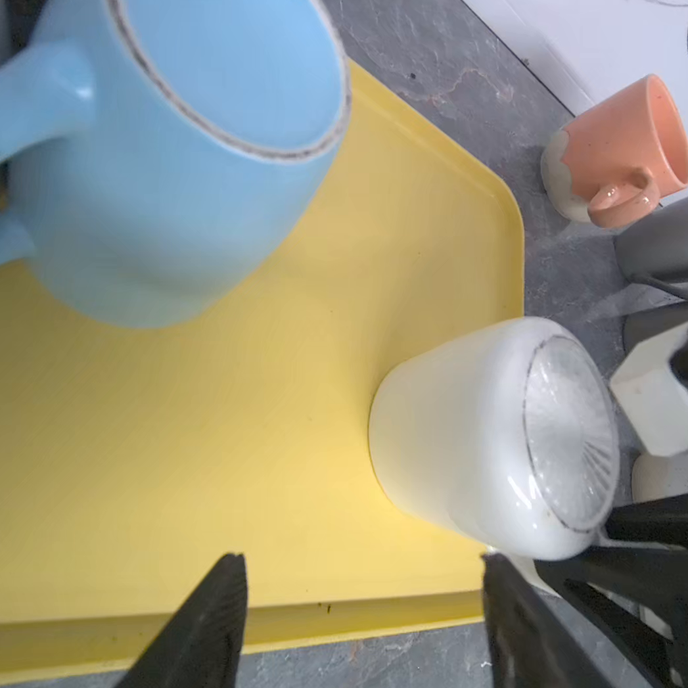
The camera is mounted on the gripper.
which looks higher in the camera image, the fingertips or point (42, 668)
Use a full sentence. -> In the camera image, the fingertips appear higher than point (42, 668).
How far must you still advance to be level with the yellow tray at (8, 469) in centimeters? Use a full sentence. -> The axial distance from the jaws to the yellow tray is 4.3 cm.
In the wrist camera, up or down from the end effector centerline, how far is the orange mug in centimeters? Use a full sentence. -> The gripper's vertical error to the orange mug, expressed in its own frame, is 4.1 cm up.
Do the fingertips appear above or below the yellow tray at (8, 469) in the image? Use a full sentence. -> In the image, the fingertips are below the yellow tray at (8, 469).
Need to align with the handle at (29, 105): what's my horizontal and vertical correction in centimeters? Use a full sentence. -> Centering the claw on the handle at (29, 105) means moving it 6.3 cm to the left and 8.5 cm up.
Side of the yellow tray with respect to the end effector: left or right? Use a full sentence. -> In this image, the yellow tray sits on the gripper's left.
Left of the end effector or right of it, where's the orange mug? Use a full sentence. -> The lateral correction needed for the orange mug is to the right.
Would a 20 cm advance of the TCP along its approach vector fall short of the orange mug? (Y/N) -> Y
